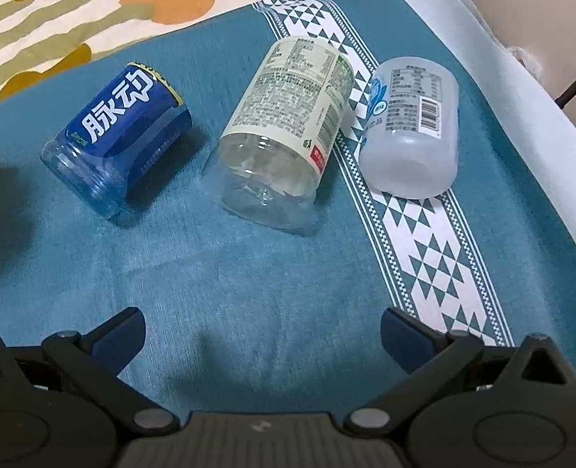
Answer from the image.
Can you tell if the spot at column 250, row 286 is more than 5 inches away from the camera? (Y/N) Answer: Y
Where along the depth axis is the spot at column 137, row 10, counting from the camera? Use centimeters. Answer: 56.5 centimeters
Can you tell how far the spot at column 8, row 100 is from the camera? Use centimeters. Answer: 27.7 centimeters
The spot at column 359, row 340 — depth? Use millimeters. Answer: 205 millimeters
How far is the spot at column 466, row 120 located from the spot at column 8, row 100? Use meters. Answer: 0.424 meters
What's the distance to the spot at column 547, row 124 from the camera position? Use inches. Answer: 7.5 inches
